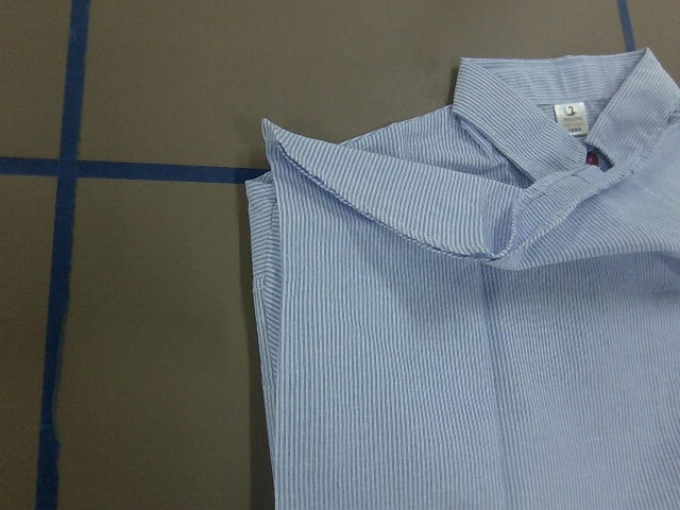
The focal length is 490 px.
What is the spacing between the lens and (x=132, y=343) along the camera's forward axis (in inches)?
10.22

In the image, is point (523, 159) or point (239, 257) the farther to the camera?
point (523, 159)

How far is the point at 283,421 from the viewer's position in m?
0.255

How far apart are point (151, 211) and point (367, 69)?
16.4cm

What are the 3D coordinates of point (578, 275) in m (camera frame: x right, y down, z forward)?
(0.155, 0.012, 0.322)

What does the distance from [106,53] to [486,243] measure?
24.3 centimetres

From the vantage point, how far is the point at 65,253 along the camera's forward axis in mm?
260

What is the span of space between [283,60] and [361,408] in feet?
0.708

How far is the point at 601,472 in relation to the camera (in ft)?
0.979

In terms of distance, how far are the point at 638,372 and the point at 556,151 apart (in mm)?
157

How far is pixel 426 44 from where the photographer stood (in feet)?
1.114

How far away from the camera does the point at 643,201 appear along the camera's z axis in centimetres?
31.1

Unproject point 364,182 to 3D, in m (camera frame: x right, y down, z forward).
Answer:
(0.014, -0.044, 0.286)

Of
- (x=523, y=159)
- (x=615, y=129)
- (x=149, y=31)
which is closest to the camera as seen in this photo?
(x=149, y=31)

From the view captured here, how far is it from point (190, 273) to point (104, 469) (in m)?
0.107

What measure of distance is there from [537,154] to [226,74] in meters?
0.211

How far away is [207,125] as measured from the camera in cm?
29.2

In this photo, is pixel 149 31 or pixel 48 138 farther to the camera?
pixel 149 31

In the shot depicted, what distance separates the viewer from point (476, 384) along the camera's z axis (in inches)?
11.35

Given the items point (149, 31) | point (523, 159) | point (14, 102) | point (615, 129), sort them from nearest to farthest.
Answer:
point (14, 102), point (149, 31), point (523, 159), point (615, 129)

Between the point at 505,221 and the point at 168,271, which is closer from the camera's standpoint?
the point at 168,271

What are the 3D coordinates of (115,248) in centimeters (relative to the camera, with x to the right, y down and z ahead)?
(-12.1, -0.5, 26.6)

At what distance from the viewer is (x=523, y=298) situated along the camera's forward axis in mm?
309
